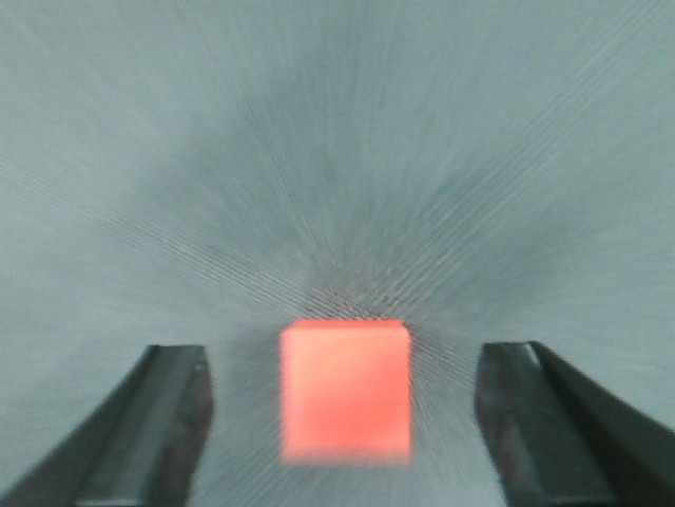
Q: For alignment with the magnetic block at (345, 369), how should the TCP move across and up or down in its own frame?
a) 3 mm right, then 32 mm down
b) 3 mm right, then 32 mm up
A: a
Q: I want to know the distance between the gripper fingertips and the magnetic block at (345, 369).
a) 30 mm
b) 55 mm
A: b
